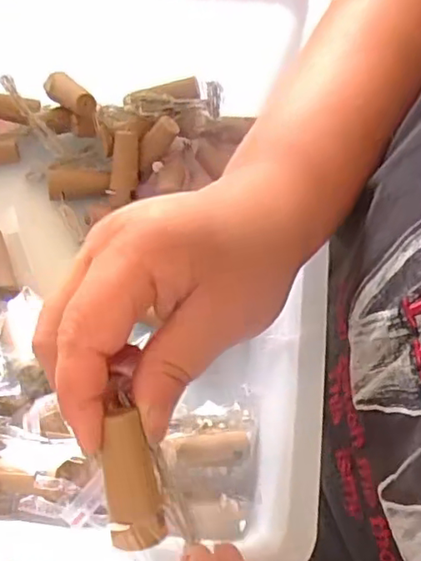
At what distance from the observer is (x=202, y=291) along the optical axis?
8.09 inches

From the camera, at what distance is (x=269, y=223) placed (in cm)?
22.1

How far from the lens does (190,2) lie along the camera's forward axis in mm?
431

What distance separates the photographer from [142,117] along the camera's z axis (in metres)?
0.436

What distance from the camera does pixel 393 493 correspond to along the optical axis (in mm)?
231

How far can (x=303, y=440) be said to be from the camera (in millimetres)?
279

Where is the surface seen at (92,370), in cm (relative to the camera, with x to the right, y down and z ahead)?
(-4.0, 3.1, 19.0)

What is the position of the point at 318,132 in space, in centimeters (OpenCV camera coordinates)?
(4.2, -5.6, 25.2)

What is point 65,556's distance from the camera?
0.248 m

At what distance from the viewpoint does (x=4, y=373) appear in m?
0.332

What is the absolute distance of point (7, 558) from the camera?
24.5cm

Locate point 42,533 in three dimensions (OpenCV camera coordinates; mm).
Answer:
(-83, 124, 260)
